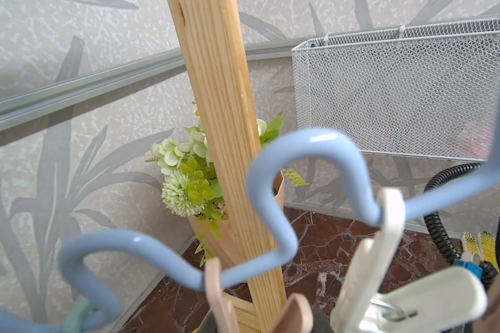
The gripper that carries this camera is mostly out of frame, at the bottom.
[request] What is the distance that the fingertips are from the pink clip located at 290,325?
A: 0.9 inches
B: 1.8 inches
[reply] A
